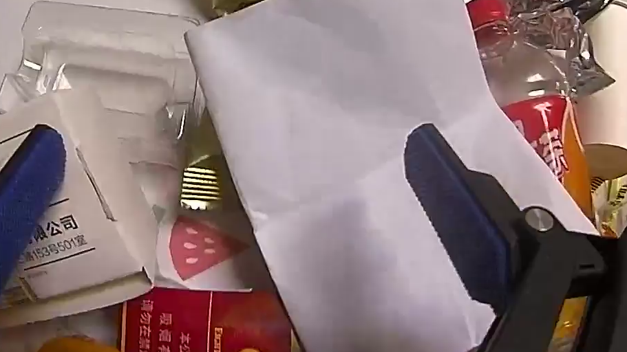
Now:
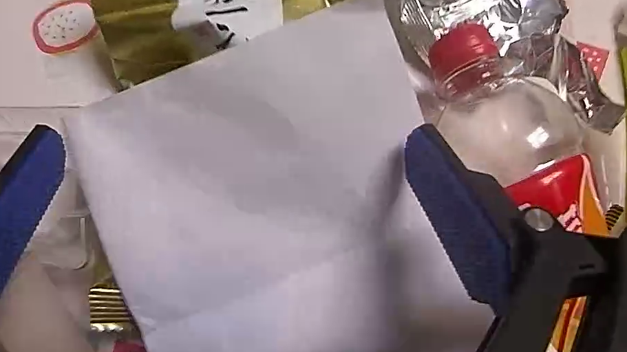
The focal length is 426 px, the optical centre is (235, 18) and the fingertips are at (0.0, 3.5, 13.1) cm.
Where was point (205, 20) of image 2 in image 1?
out of view
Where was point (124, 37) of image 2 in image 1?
out of view
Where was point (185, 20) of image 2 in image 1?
out of view
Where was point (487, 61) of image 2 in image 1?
[500, 24]
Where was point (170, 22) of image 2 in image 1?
out of view
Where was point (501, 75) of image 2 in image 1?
[511, 34]
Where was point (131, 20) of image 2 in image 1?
out of view
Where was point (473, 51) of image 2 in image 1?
[491, 14]
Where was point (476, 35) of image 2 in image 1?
[496, 5]
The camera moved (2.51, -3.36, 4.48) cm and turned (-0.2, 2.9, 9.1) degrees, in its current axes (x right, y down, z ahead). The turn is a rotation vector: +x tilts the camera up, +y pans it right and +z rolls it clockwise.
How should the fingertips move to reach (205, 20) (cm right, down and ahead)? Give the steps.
Match in image 1: out of view, so can't triangulate
Depth by eye ≈ 15.6 cm
Right of the camera = (x - centre x) * depth / focal length = (205 - 235) * 15.6 / 426 = -1.1 cm
Down from the camera = (y - centre y) * depth / focal length = (20 - 18) * 15.6 / 426 = 0.1 cm
Offset = (right, down, depth) - fingertips = (-1.1, 0.1, 15.6) - (0.0, 3.5, 13.1) = (-1.1, -3.4, 2.5) cm
If I closed now, would that point be between the fingertips? no
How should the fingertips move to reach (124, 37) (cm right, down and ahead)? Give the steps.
Match in image 1: out of view, so can't triangulate
Depth by eye ≈ 16.2 cm
Right of the camera = (x - centre x) * depth / focal length = (124 - 235) * 16.2 / 426 = -4.2 cm
Down from the camera = (y - centre y) * depth / focal length = (37 - 18) * 16.2 / 426 = 0.7 cm
Offset = (right, down, depth) - fingertips = (-4.2, 0.7, 16.2) - (0.0, 3.5, 13.1) = (-4.2, -2.8, 3.1) cm
If I closed now, would that point be between the fingertips? no
